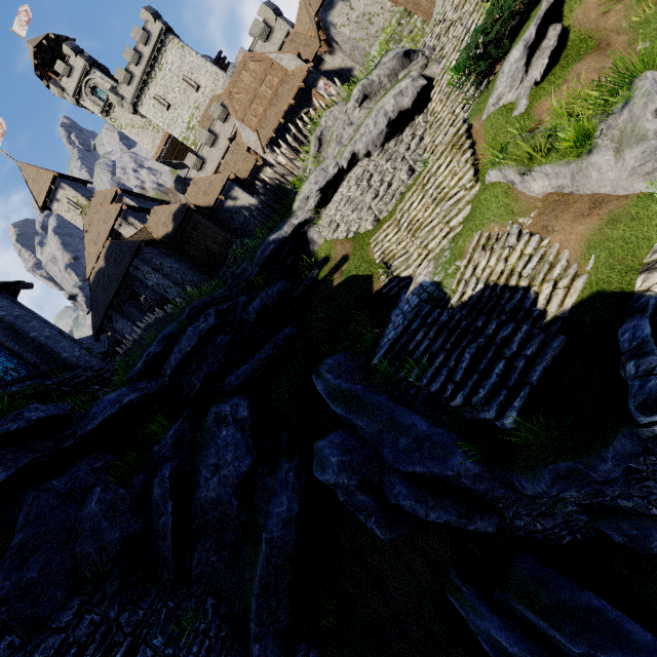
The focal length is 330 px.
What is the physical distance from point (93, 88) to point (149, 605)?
6156cm

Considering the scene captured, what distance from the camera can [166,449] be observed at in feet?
33.2

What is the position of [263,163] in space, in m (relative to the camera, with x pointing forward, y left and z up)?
(25.86, 5.13, 12.97)

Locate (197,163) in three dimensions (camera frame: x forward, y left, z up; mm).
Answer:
(37781, 15053, 18950)

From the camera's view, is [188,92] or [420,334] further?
[188,92]

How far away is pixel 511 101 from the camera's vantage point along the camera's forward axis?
916 centimetres

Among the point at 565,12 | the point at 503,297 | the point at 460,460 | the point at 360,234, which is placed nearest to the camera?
the point at 460,460

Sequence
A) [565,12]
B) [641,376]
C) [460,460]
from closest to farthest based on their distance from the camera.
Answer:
[641,376], [460,460], [565,12]

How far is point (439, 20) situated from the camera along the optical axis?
1669cm

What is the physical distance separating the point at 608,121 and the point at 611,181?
113cm

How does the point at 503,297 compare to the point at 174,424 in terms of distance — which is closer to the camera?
the point at 503,297

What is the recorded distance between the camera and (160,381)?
1151 cm

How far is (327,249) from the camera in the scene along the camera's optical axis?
16.0 metres

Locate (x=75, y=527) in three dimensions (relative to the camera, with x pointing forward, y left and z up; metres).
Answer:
(8.22, 6.33, -4.97)

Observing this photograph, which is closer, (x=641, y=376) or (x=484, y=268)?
(x=641, y=376)

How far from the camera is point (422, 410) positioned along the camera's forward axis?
26.2ft

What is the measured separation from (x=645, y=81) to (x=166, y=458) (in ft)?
46.0

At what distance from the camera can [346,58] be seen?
2409 cm

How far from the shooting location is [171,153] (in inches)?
1817

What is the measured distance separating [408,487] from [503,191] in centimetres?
762

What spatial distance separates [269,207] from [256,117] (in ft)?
31.8

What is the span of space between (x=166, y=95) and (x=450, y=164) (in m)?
46.7

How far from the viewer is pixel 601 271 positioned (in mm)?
6320
